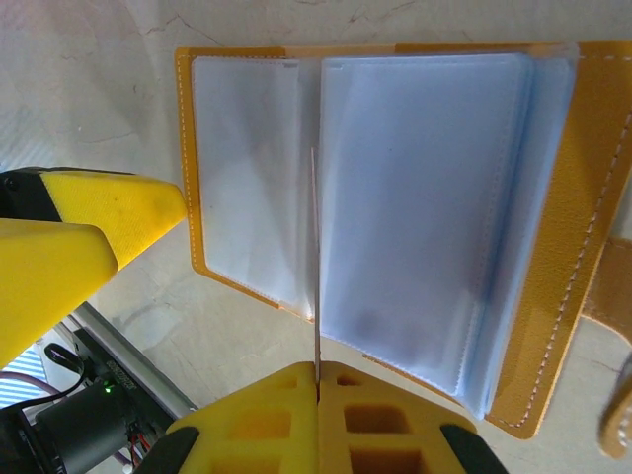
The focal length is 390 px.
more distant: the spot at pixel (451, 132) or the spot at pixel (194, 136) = the spot at pixel (194, 136)
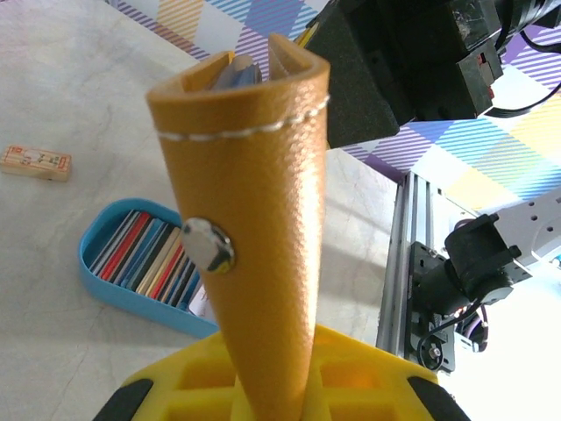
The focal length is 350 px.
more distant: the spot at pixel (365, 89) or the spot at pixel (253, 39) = the spot at pixel (253, 39)
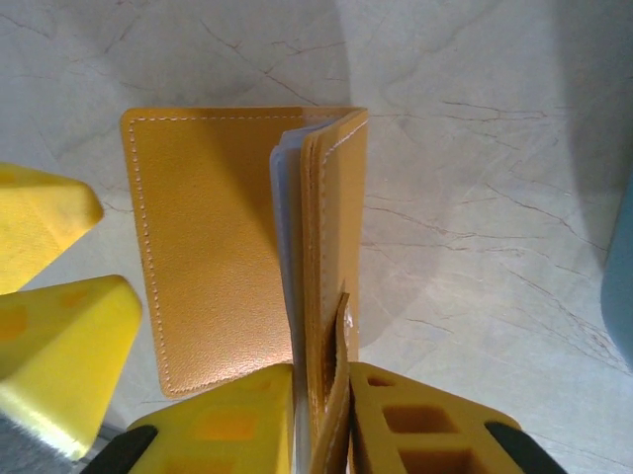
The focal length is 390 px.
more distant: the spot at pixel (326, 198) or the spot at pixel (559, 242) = the spot at pixel (559, 242)
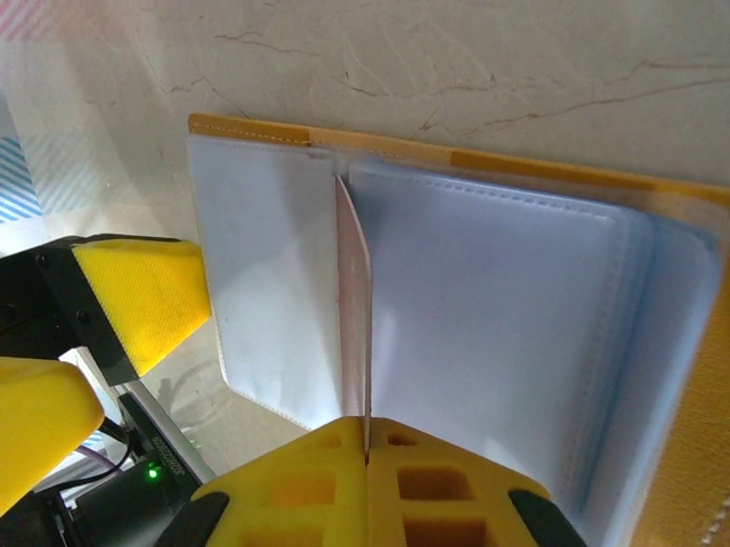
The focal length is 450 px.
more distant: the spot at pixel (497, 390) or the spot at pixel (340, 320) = the spot at pixel (340, 320)
